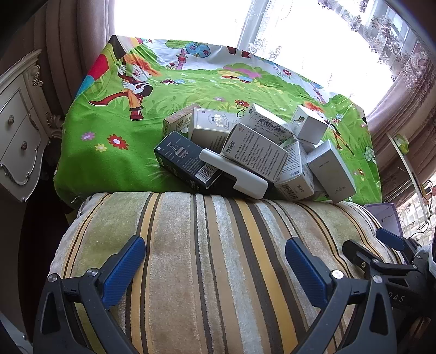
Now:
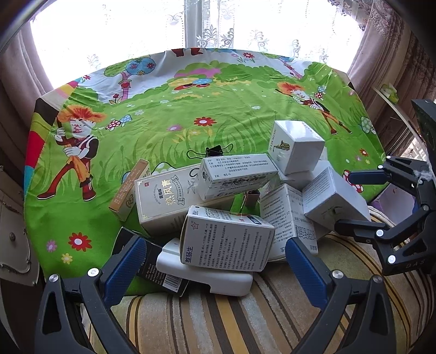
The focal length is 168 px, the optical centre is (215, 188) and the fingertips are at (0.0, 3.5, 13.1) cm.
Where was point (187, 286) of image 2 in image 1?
[216, 180]
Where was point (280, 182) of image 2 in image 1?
[294, 141]
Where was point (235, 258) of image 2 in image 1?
[259, 161]
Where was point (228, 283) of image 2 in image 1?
[250, 180]
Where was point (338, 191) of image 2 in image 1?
[332, 150]
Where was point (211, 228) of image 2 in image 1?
[250, 134]
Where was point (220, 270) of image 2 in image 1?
[246, 167]
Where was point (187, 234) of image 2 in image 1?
[235, 132]
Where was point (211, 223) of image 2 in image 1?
[251, 132]
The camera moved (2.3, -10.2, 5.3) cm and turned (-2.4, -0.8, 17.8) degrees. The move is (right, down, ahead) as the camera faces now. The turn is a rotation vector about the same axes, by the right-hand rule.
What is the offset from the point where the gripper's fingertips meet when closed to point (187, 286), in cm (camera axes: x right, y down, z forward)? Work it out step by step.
Match in image 1: (216, 180)
Lens distortion: too large to triangulate
Depth ≈ 14.2 cm
Right of the camera ≈ -2.7 cm
Down from the camera ≈ 9.6 cm
From the fingertips = (right, down, depth) - fingertips = (-2.7, 9.6, 14.2) - (0.0, 3.5, 13.1) = (-2.7, 6.1, 1.1) cm
Between the fingers? no
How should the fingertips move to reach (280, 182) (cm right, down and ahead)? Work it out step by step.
Match in image 1: (294, 141)
Lens distortion: too large to triangulate
Depth ≈ 15.7 cm
Right of the camera ≈ 6.5 cm
Down from the camera ≈ -0.5 cm
From the fingertips = (right, down, depth) - fingertips = (6.5, -0.5, 15.7) - (0.0, 3.5, 13.1) = (6.5, -4.0, 2.6) cm
Between the fingers? no
